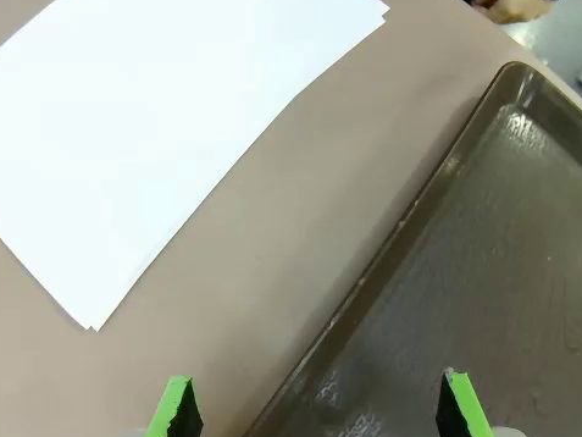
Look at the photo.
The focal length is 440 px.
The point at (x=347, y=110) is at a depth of twenty-eight centimetres.
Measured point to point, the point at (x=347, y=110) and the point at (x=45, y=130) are twenty centimetres apart.
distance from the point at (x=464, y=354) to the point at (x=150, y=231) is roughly twenty centimetres
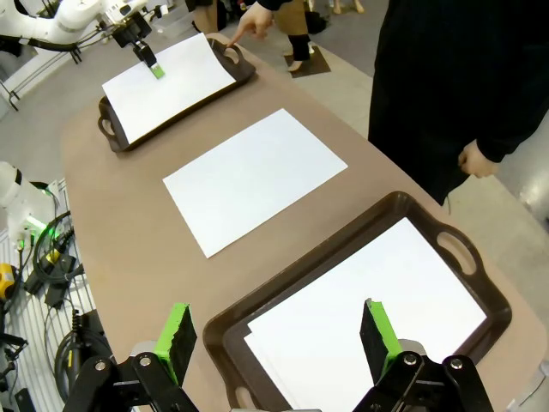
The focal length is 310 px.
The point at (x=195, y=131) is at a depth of sixty-five centimetres.
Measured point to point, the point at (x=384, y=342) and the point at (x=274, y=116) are fifty-nine centimetres apart.
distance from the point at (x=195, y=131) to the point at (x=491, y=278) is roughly sixty-four centimetres
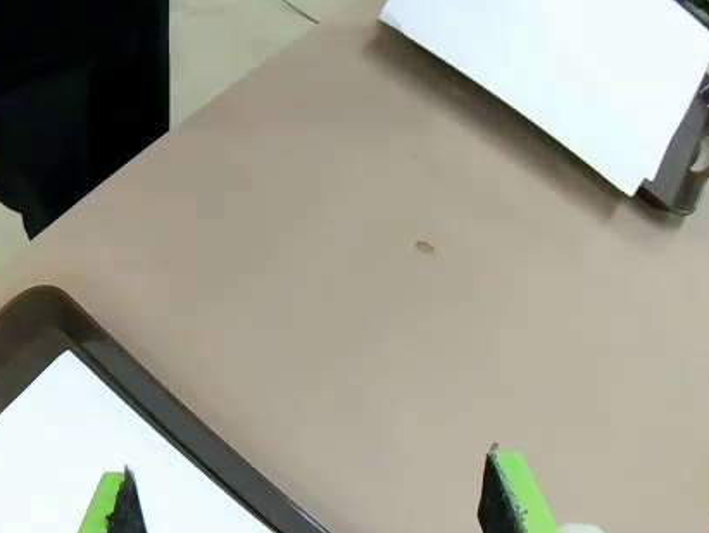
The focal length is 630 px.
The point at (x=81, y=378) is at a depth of forty-one centimetres.
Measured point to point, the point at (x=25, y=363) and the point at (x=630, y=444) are forty-eight centimetres apart.
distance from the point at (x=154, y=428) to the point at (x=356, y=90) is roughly thirty-seven centimetres
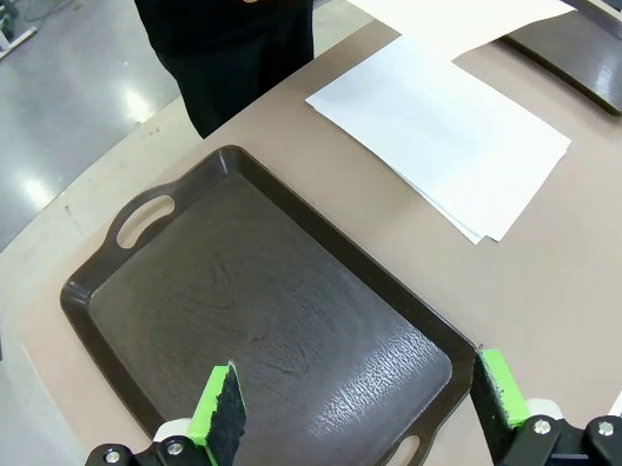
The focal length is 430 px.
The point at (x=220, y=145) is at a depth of fifty-four centimetres.
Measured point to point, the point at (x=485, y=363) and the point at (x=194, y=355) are thirty-six centimetres apart.
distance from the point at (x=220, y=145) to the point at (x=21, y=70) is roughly two hundred fifty-nine centimetres
